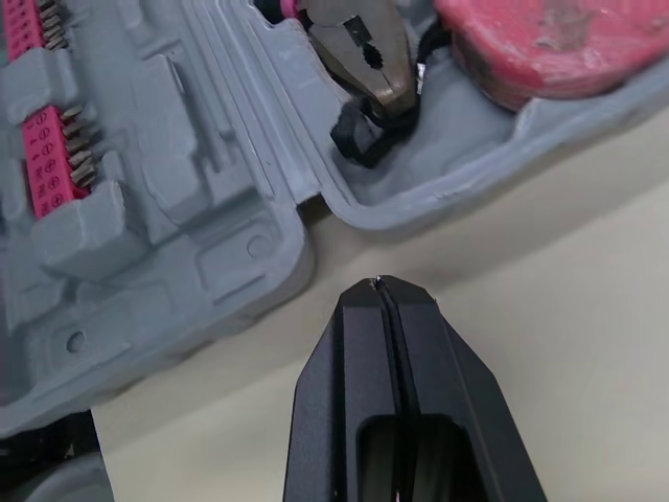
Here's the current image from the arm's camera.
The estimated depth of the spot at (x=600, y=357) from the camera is 103 mm.
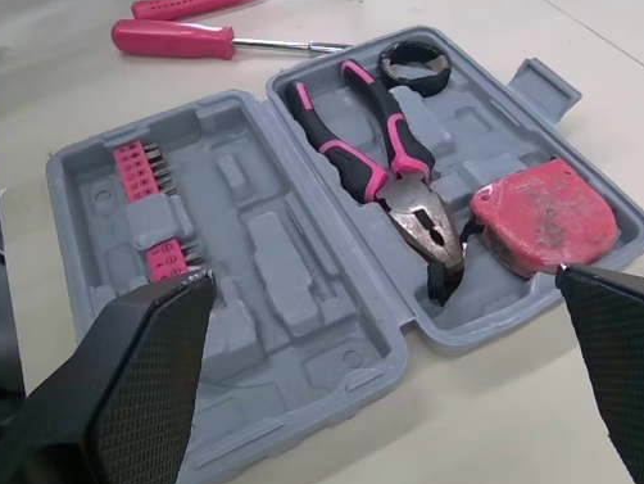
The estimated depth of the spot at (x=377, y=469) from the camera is 196 mm.
